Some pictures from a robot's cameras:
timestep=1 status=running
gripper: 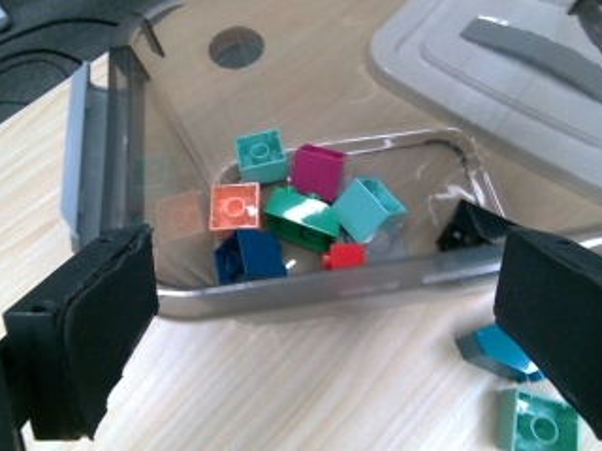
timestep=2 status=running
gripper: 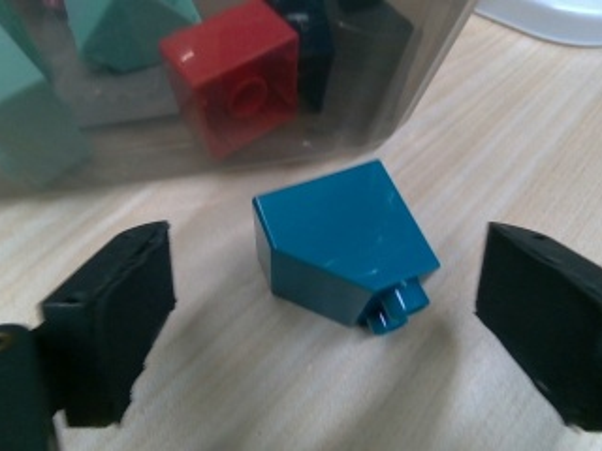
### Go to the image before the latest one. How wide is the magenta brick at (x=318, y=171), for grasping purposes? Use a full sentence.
To grasp the magenta brick at (x=318, y=171), the gripper must open about 3.3 cm.

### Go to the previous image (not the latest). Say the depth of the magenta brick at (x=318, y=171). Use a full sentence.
From the lens, the magenta brick at (x=318, y=171) is about 26.3 cm away.

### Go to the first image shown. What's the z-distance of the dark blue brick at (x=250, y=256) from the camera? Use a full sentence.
The camera depth at the dark blue brick at (x=250, y=256) is 24.3 cm.

